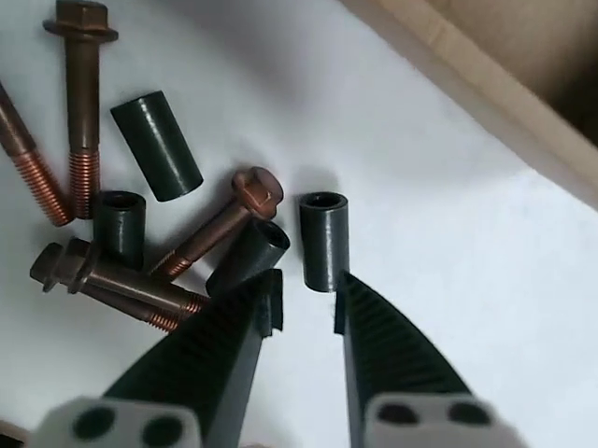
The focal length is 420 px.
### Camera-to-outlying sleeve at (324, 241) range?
about 144 mm

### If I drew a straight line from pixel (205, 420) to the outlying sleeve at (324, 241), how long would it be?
about 77 mm

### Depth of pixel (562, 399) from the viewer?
about 191 mm

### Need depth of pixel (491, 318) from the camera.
about 172 mm

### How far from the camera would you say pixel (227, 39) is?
about 128 mm

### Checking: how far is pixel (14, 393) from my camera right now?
about 196 mm

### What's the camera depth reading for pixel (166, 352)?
about 97 mm

